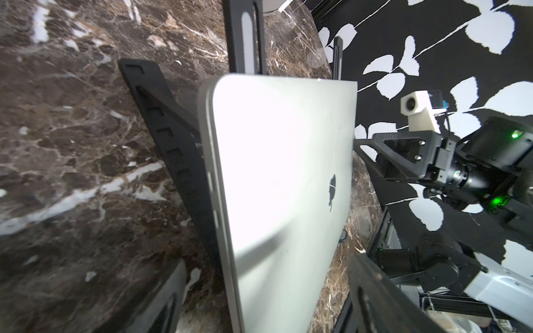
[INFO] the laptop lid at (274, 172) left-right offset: 0.6 cm right.
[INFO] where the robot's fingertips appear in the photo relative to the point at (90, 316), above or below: Above.
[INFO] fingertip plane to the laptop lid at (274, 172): 1.9 cm.
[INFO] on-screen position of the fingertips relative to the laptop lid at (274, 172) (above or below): Below.
